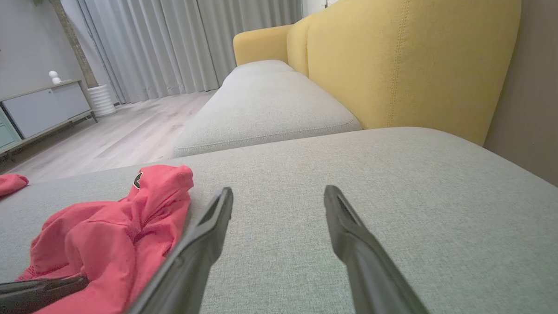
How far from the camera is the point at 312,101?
30.53 inches

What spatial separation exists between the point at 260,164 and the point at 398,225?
21.2 cm

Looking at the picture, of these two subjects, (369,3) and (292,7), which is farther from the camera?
(292,7)

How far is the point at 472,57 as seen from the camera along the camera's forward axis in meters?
0.524

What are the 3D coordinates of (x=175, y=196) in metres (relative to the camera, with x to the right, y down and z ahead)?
(-0.113, 0.043, 0.245)

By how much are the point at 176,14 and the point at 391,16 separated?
361.8 cm

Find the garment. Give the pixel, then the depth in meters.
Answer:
(108, 241), 0.182 meters

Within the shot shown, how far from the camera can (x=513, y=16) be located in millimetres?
497

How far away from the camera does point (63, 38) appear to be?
275.9 centimetres

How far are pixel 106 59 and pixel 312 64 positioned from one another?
3531 mm

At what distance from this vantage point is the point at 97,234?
182mm

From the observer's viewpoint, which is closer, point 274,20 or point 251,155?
point 251,155

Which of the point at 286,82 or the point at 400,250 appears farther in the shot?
the point at 286,82

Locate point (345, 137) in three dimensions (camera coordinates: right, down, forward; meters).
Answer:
(0.129, -0.038, 0.455)

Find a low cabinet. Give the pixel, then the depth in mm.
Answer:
(33, 110), 1917 mm

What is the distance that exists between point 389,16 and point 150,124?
2289mm

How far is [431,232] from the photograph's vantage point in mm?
213

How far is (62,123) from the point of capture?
7.252ft

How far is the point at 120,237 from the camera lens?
18.6 cm
